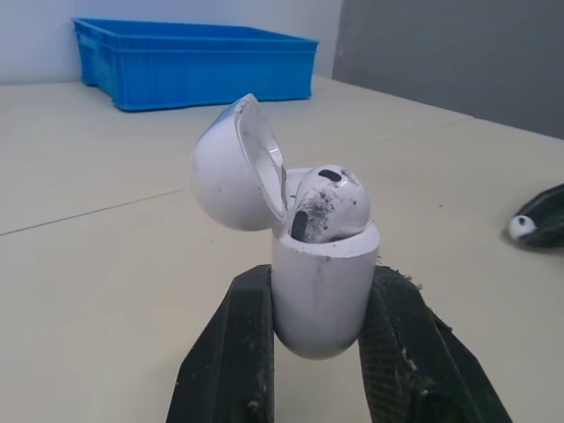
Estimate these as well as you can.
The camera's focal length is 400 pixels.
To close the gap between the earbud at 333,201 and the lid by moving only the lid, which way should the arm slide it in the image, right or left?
Right.
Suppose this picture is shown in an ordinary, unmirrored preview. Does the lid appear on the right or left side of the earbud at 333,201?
Left.
